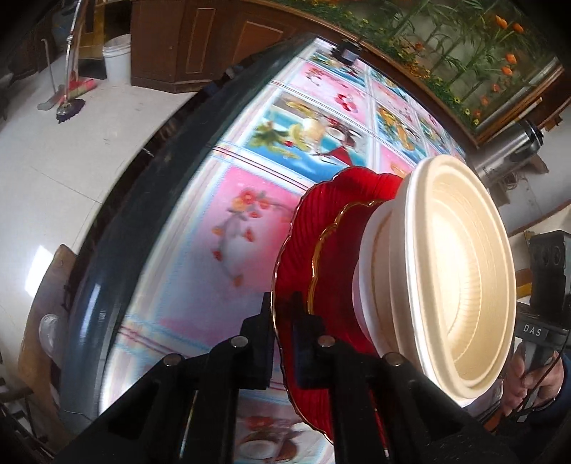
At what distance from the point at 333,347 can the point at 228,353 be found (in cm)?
3.8

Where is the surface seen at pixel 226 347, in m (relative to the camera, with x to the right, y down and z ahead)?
(-0.022, 0.040, 0.072)

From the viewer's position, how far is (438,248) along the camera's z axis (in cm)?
12.9

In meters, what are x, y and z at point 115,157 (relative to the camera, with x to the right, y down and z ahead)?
(-0.886, -0.424, 0.827)

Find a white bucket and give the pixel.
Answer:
(118,57)

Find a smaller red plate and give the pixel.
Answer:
(329, 275)

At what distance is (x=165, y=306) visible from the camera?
0.110 m

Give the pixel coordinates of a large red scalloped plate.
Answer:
(296, 285)

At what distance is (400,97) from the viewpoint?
428mm

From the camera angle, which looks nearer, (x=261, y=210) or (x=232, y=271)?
(x=232, y=271)

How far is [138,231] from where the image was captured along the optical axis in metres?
0.116

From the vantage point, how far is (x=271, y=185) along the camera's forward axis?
168mm

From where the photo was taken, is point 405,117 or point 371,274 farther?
point 405,117

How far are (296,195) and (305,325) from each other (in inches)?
4.39

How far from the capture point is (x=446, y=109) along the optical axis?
90.4cm

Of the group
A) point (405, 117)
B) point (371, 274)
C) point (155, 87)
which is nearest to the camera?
point (371, 274)

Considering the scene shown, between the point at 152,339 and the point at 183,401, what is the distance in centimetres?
6.2

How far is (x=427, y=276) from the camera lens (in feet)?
0.218

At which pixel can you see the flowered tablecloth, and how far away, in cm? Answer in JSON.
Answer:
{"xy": [228, 221], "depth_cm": 14.4}

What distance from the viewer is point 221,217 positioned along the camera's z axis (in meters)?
0.143

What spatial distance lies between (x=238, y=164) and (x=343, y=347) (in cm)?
14.7
